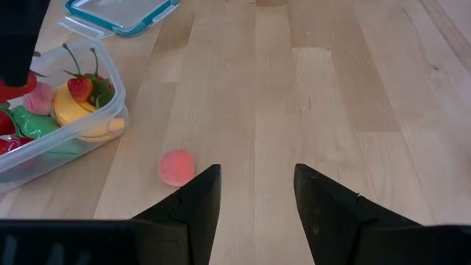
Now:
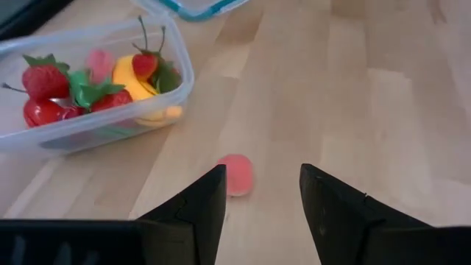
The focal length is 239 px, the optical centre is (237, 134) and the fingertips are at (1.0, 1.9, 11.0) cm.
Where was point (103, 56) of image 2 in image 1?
[40, 87]
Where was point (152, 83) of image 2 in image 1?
[91, 102]
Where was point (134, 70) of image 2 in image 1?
[71, 94]
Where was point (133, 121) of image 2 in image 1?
[80, 140]
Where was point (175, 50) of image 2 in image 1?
[106, 68]
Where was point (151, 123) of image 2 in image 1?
[99, 138]
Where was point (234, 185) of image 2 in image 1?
[178, 178]
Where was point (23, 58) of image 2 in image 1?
out of view
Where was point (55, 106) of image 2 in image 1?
[0, 142]
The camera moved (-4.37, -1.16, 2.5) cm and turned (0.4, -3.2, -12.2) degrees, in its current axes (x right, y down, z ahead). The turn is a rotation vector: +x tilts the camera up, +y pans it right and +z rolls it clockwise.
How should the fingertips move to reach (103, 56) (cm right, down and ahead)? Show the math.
Match in image 1: (40, 87)
Lens distortion: small
With the camera's turn undone = (40, 87) rotated by (-0.4, 3.2, 12.2) degrees = (75, 53)
Parallax in x = 75 - 103 = -28 px
Pixels from centre = 75 - 237 = -162 px
Depth = (focal length · move right - pixels from centre · move ahead) / parallax = (239 · (-4.37) - (-162) · 2.5) / (-28) = (-1044.43 - (-405)) / (-28) = -639.43 / (-28) = 22.8 cm
Right of the camera ≈ -13.0 cm
Down from the camera ≈ -7.5 cm
Offset = (right, down, depth) - fingertips = (-13.0, -7.5, 22.8) - (1.0, 1.9, 11.0) = (-14.0, -9.4, 11.8) cm
Would the fingertips close on that exact spot? no
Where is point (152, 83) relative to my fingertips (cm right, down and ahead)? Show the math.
Match in image 1: (91, 102)
Lens distortion: small
With the camera's turn undone = (91, 102) rotated by (-0.4, 3.2, 12.2) degrees = (118, 77)
Parallax in x = 118 - 152 = -34 px
Pixels from centre = 118 - 237 = -119 px
Depth = (focal length · move right - pixels from centre · move ahead) / parallax = (239 · (-4.37) - (-119) · 2.5) / (-34) = (-1044.43 - (-297.5)) / (-34) = -746.93 / (-34) = 22.0 cm
Right of the camera = (x - centre x) · depth / focal length = (152 - 237) · 22.0 / 239 = -7.8 cm
Down from the camera = (y - centre y) · depth / focal length = (83 - 134) · 22.0 / 239 = -4.7 cm
Offset = (right, down, depth) - fingertips = (-7.8, -4.7, 22.0) - (1.0, 1.9, 11.0) = (-8.8, -6.6, 11.0) cm
Would the fingertips close on that exact spot? no
